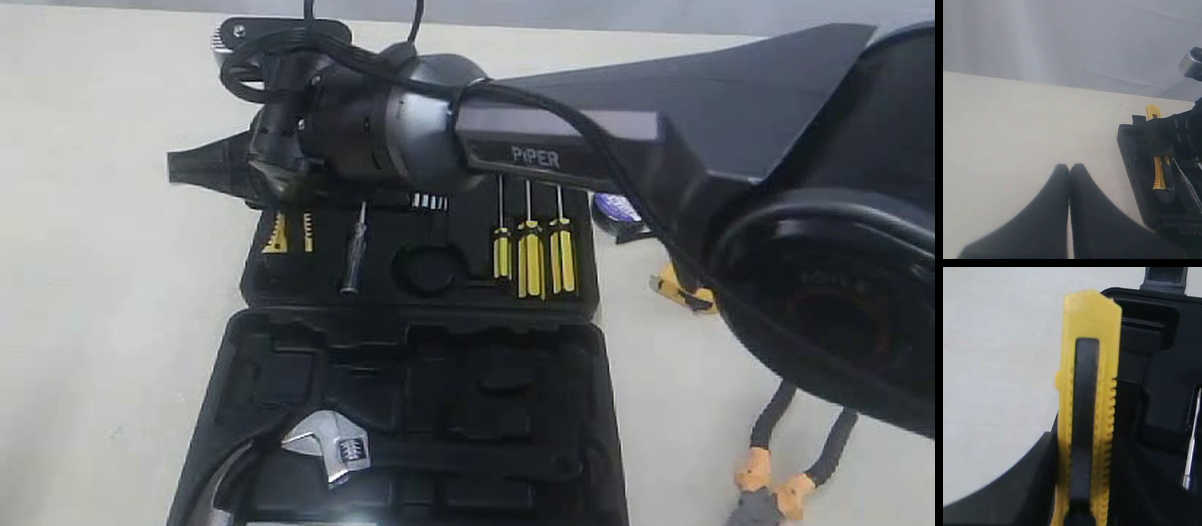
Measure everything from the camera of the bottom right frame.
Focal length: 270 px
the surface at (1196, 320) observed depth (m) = 0.18
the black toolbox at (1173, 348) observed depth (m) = 0.18
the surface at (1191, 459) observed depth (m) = 0.15
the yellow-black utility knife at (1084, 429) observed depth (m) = 0.11
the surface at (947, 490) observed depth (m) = 0.19
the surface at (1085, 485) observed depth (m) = 0.11
